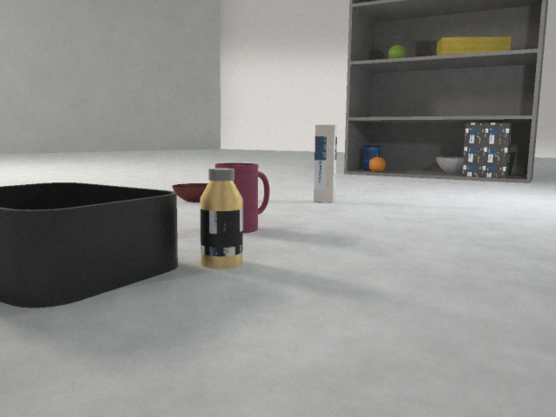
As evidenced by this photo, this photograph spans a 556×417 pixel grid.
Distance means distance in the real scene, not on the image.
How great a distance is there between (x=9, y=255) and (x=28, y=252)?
0.020 m

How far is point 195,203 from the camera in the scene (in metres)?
1.119

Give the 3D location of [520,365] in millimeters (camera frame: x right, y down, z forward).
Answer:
(167, 108, 333)

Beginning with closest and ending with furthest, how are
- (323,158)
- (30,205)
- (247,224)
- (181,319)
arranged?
(181,319) < (30,205) < (247,224) < (323,158)

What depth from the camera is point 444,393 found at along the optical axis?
29.5 centimetres

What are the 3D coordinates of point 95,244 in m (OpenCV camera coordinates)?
(-0.174, 0.034, 0.461)

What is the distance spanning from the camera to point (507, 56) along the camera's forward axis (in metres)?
1.811

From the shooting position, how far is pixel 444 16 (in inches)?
83.58

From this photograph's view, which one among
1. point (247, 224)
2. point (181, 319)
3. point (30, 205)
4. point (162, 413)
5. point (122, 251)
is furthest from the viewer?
point (247, 224)

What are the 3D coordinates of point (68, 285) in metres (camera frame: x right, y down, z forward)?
(-0.191, 0.070, 0.441)

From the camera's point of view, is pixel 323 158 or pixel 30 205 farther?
pixel 323 158

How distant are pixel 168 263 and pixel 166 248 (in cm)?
1.9

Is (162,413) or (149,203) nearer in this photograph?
(162,413)

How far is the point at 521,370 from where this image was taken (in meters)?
0.325

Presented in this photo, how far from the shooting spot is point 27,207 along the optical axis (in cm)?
64.2

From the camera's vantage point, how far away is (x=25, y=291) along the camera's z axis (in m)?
0.429

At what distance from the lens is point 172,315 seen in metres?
0.417

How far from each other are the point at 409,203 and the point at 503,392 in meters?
0.897

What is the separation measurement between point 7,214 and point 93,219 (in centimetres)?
7.1

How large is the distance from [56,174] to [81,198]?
1397 millimetres

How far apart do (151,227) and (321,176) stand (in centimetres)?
68.2

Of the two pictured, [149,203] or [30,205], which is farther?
[30,205]

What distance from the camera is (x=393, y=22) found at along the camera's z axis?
7.322 feet
